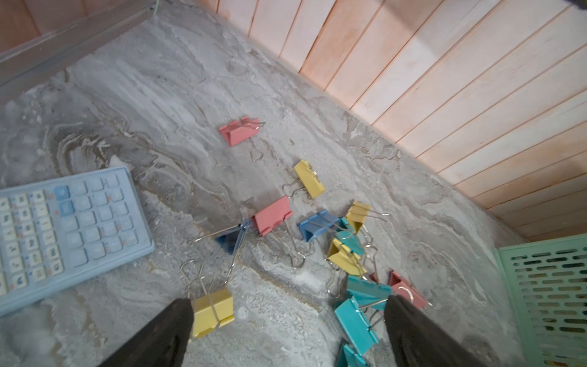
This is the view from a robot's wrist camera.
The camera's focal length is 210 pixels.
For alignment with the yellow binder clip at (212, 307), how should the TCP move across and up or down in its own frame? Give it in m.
0.063 m left; 0.073 m down
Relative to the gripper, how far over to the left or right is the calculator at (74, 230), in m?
0.161 m left
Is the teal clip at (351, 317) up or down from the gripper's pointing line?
down
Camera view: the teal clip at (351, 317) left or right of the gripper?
right
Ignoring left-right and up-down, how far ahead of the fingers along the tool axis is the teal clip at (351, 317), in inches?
approximately 3.0 in
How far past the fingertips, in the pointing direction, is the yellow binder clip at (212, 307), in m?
approximately 0.048 m
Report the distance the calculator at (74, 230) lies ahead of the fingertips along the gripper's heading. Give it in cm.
approximately 6.2 cm
